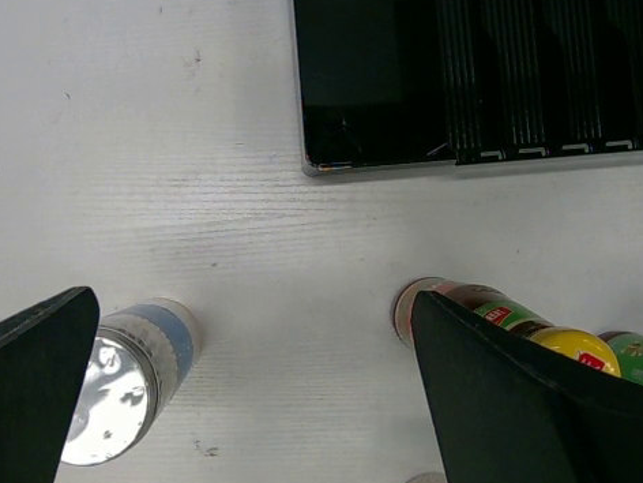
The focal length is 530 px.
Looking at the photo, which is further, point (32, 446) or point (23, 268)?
point (23, 268)

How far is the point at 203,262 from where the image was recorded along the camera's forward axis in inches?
14.43

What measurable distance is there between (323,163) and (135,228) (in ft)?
0.466

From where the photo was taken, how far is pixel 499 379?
0.095 meters

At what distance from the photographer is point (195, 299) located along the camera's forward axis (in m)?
0.366

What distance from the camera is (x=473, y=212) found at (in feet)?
1.256

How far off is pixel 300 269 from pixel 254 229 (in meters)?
0.042

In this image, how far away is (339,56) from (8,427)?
0.295 metres

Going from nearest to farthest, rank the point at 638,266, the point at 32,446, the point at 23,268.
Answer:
the point at 32,446
the point at 23,268
the point at 638,266

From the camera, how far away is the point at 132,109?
36.3cm

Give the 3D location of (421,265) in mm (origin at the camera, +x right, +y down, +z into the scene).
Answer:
(69, 17, 379)

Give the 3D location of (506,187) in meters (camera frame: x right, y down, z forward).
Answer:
(0.129, -0.038, 0.385)

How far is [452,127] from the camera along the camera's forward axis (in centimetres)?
35.4

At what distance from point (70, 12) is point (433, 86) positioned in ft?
0.846

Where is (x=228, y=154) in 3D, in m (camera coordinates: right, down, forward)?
(-0.066, -0.061, 0.369)

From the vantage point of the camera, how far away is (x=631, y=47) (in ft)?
1.241

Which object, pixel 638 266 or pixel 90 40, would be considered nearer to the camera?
pixel 90 40

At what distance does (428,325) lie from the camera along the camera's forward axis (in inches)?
5.43

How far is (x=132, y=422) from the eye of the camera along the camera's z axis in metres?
0.218

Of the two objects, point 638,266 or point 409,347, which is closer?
point 409,347

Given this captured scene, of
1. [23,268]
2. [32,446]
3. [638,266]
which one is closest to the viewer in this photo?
[32,446]

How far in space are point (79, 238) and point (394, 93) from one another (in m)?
0.234

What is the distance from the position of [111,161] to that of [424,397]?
274 mm
